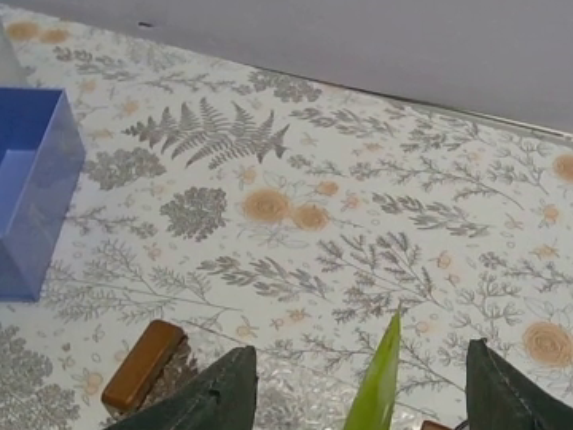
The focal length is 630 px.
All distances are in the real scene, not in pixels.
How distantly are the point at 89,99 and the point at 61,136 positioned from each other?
0.133 meters

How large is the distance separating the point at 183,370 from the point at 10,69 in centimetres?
33.8

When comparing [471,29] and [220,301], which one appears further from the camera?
[471,29]

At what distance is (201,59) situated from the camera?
0.706 meters

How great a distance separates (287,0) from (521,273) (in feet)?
1.195

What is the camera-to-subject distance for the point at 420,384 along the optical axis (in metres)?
0.430

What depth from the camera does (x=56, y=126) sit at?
0.537 metres

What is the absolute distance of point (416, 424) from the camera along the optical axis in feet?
1.343

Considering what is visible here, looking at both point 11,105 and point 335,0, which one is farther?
point 335,0

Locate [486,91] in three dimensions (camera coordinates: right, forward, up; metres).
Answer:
(0.205, 0.635, 0.126)

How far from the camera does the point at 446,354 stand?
445 millimetres

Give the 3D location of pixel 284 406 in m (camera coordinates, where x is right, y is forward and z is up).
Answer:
(-0.002, 0.424, -0.132)

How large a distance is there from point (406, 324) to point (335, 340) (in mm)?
56

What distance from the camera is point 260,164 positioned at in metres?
0.592

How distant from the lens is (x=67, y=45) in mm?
733

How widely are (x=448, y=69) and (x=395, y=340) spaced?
0.425 meters

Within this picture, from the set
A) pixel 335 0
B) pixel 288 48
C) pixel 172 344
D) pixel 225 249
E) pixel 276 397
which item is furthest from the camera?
pixel 288 48

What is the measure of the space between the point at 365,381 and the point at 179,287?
0.246m

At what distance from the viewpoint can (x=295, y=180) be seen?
0.575m

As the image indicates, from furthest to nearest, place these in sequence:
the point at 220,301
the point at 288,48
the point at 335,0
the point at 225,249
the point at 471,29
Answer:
the point at 288,48 > the point at 335,0 > the point at 471,29 > the point at 225,249 > the point at 220,301

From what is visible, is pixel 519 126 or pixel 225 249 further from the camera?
pixel 519 126

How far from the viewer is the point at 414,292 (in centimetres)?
48.4

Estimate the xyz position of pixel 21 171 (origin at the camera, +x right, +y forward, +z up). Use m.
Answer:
(-0.231, 0.587, 0.037)
